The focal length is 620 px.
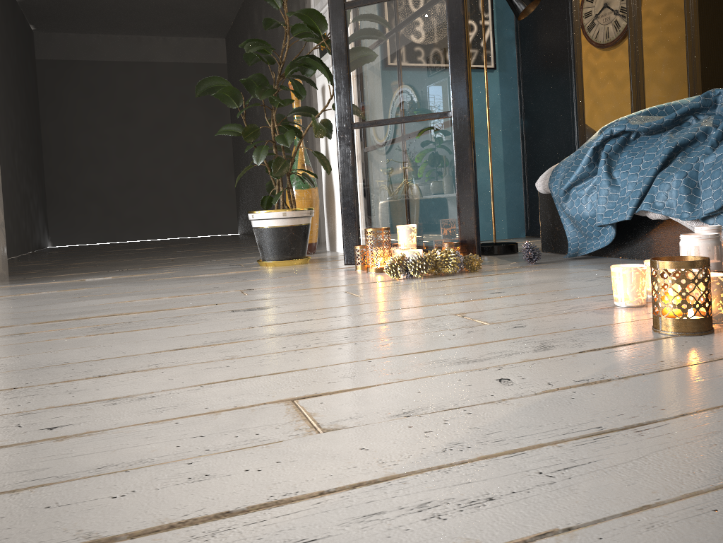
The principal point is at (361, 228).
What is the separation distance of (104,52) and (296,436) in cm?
942

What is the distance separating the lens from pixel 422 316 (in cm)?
154

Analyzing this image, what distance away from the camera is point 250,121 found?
8.06 meters

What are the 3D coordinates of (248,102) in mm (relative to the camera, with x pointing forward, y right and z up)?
(3432, -623, 695)

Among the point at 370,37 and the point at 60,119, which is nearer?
the point at 370,37

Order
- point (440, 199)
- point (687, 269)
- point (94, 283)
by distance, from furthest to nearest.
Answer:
point (94, 283) > point (440, 199) > point (687, 269)

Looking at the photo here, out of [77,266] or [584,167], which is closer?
[584,167]

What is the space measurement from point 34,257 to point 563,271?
17.0 feet

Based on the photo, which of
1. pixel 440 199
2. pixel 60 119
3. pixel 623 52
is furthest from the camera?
pixel 60 119

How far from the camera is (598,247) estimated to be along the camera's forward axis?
2603 mm

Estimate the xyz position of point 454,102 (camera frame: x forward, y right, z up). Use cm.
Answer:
(269, 40, 54)

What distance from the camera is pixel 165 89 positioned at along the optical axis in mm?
9297

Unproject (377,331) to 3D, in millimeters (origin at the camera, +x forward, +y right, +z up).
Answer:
(1390, 35, -228)

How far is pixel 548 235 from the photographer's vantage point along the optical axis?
3026 mm

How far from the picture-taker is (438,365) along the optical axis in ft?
3.48

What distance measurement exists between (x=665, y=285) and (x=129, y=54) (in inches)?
361

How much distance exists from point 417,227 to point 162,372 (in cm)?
180

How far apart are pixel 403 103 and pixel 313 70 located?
0.72 metres

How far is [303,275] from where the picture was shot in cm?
271

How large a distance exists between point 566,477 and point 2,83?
7007 millimetres

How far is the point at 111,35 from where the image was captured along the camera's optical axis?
9035 mm

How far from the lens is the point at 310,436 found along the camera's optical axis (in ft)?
2.49

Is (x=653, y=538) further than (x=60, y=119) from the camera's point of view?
No
